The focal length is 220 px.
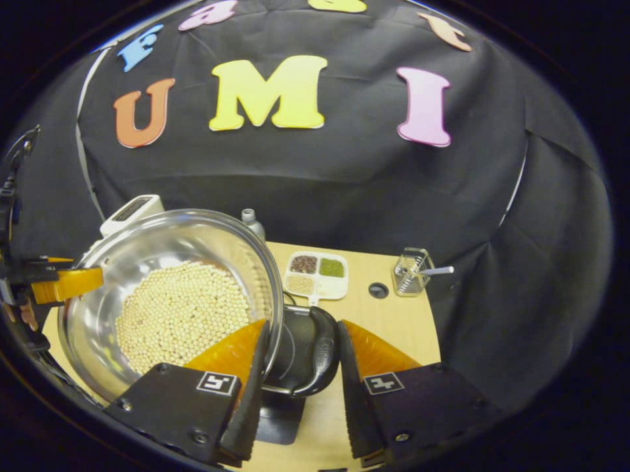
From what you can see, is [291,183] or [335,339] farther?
[291,183]

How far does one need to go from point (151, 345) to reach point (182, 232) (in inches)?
6.32

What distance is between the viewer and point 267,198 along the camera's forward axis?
2.190 ft

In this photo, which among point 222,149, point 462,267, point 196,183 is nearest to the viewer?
point 222,149

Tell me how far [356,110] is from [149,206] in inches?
26.75

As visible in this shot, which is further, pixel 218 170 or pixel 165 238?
pixel 218 170

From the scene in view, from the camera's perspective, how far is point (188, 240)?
0.23 metres

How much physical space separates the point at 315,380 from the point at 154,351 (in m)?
0.18

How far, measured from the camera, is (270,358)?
0.10m

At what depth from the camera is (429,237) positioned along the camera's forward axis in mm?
687

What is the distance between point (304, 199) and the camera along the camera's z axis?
66.1 centimetres

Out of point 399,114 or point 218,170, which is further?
point 218,170

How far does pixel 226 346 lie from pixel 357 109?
62.4cm

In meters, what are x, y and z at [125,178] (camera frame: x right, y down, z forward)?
(-0.755, -0.275, 0.561)

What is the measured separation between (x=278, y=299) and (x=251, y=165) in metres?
0.57

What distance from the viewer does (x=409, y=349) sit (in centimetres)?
35.6

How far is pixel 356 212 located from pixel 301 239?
0.23 metres

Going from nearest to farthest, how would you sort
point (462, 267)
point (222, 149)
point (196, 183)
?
1. point (222, 149)
2. point (196, 183)
3. point (462, 267)

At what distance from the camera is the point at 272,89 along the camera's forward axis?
453 mm

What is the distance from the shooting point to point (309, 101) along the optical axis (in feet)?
1.55

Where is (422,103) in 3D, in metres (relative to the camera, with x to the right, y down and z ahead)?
(0.314, -0.422, 0.423)

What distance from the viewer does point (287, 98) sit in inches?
18.55

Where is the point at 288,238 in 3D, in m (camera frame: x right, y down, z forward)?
(-0.096, 0.009, 0.759)
